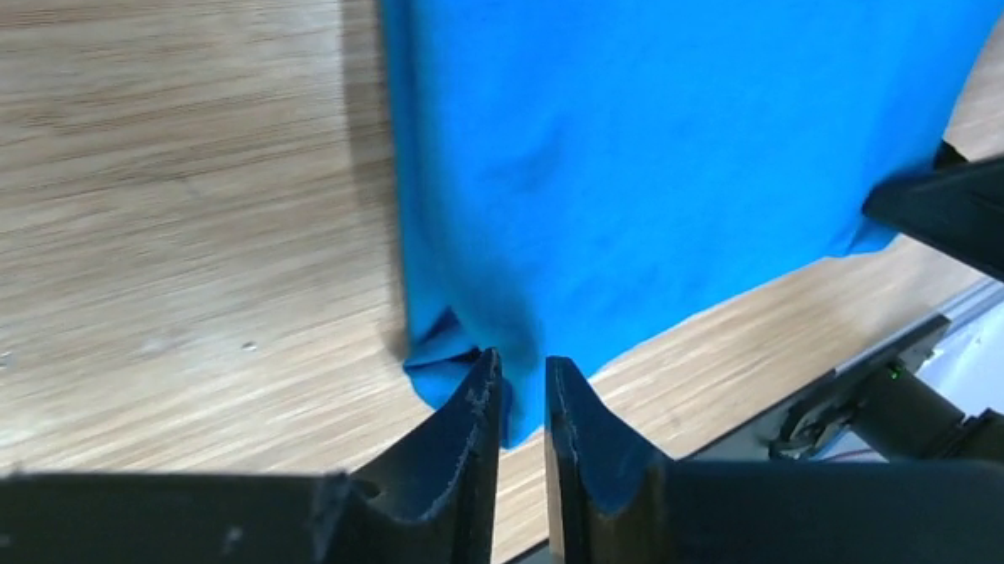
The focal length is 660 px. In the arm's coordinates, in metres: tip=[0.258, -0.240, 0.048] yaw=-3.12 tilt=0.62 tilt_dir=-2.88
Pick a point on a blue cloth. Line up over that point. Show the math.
Blue cloth: at (661, 76)
Spot straight below the gripper: (489, 322)
Offset right in the picture ~ 0.055 m
Offset up in the picture ~ 0.045 m
Picture right, in the arm's axes = (cos(yaw), sin(yaw)) = (cos(-3.12), sin(-3.12)) = (-1.000, -0.022)
Picture up, in the arm's axes = (-sin(yaw), cos(yaw)) = (0.022, -1.000)
Move = offset right * picture right + offset up * picture up = 0.055 * (-1.000, -0.022) + 0.045 * (0.022, -1.000) = (-0.054, -0.046) m
Goal = tip + move = (0.258, -0.240) + (-0.054, -0.046) = (0.204, -0.286) m
Length of the move = sqrt((-0.054)**2 + (-0.046)**2) = 0.071 m
Lined up already (within 0.02 m)? 0.071 >= 0.02, so no
